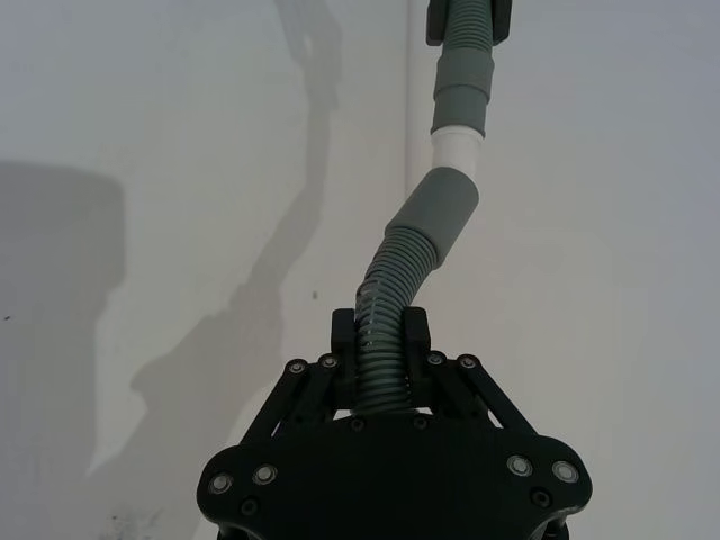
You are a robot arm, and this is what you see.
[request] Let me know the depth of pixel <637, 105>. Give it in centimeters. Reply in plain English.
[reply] Pixel <637, 105> appears at a camera distance of 41.5 cm.
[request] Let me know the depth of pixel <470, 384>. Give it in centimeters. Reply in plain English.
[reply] Pixel <470, 384> appears at a camera distance of 14.4 cm.
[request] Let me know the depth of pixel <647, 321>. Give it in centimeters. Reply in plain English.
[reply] Pixel <647, 321> appears at a camera distance of 40.1 cm.
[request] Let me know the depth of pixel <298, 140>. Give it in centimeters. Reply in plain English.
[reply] Pixel <298, 140> appears at a camera distance of 27.3 cm.
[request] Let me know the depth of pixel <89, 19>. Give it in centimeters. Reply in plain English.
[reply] Pixel <89, 19> appears at a camera distance of 17.7 cm.
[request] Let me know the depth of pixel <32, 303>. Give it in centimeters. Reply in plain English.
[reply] Pixel <32, 303> appears at a camera distance of 14.9 cm.
